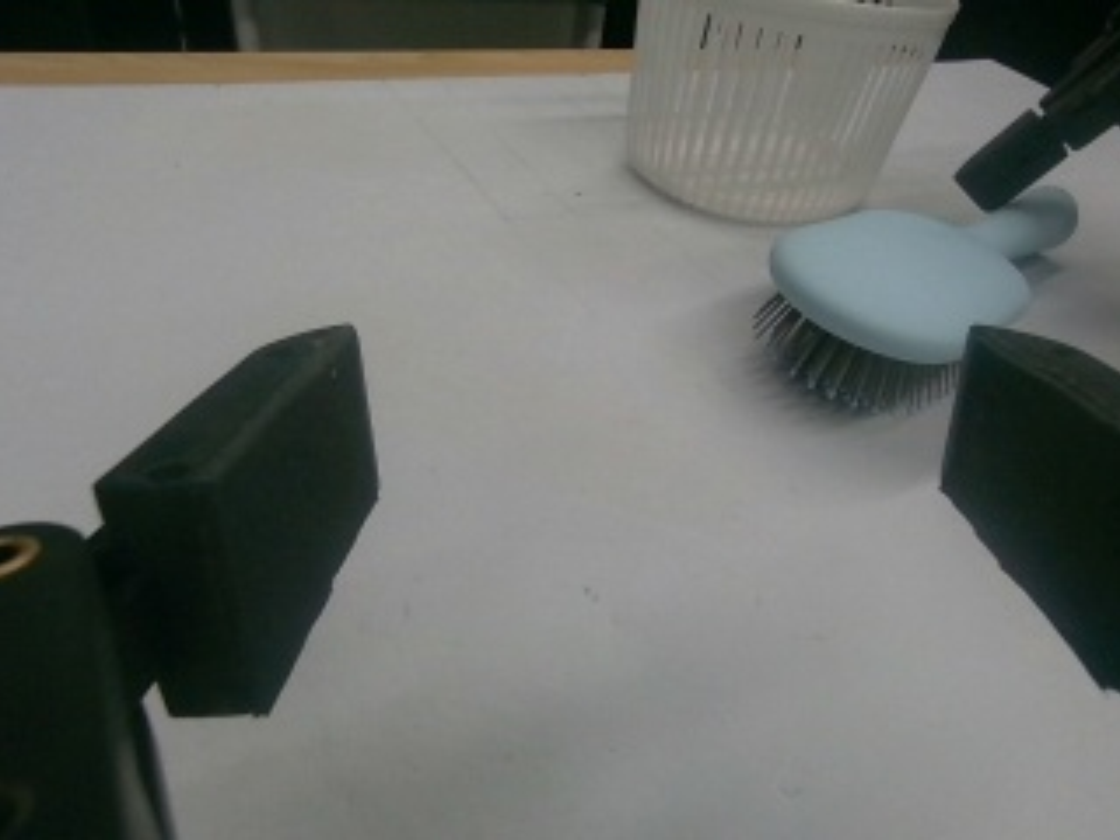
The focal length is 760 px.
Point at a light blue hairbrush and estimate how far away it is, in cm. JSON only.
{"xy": [887, 274], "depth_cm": 24.0}
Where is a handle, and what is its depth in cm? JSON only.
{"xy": [1034, 222], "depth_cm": 34.2}
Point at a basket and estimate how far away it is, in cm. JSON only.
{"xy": [775, 85], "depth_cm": 29.5}
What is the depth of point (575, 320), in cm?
26.3
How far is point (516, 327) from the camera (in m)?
0.254
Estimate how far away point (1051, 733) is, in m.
0.175
